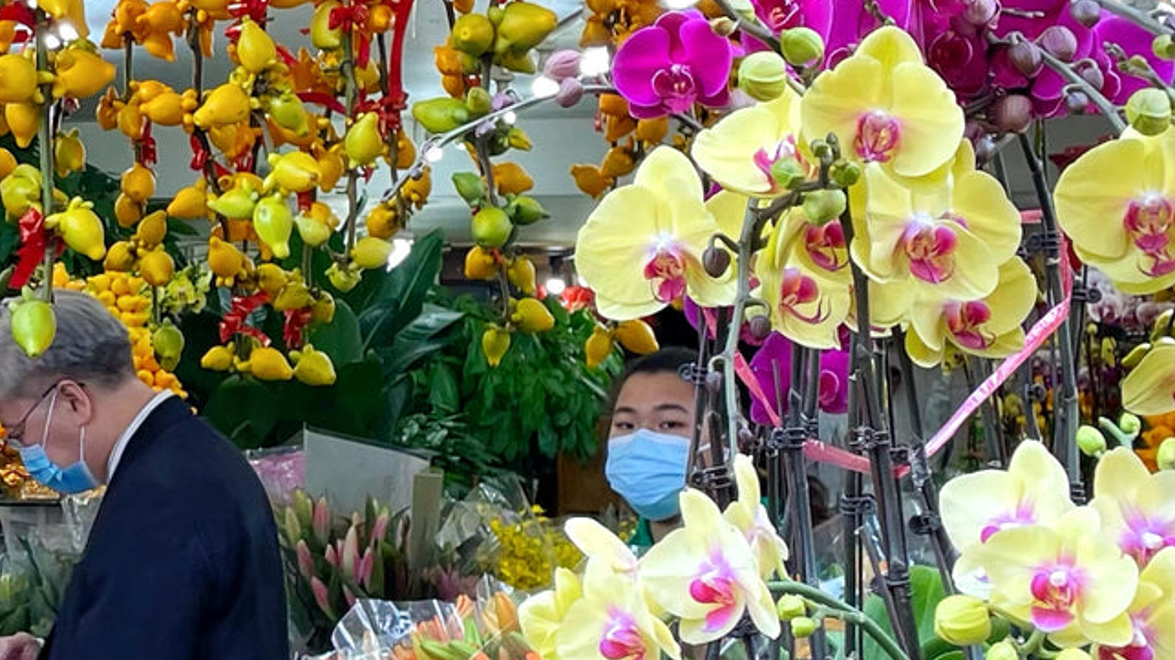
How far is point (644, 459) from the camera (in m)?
2.45
